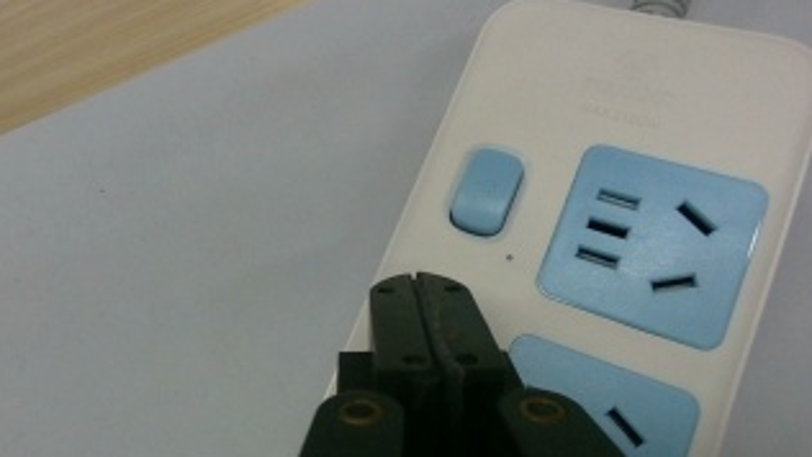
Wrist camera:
### Actual length of the blue switch button at pixel x=492, y=173, please.
0.7in

### The blue switch button at pixel x=492, y=173: how wide?
0.4in

